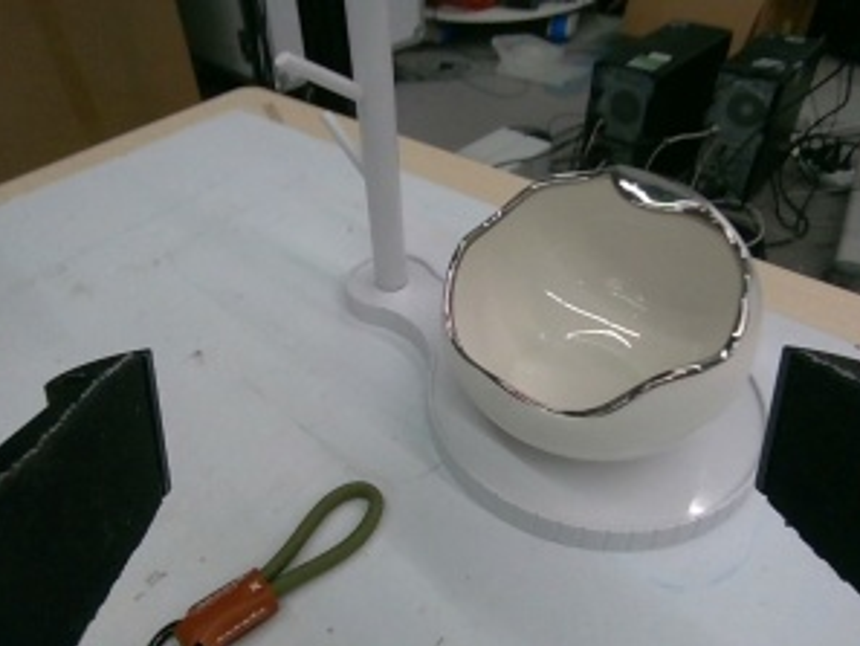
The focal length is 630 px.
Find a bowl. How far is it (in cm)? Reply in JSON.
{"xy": [603, 291], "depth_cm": 31.4}
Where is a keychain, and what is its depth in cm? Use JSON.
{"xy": [238, 606], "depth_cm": 25.2}
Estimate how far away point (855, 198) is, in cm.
146.1
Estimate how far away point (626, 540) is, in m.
0.267
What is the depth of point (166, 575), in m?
0.277
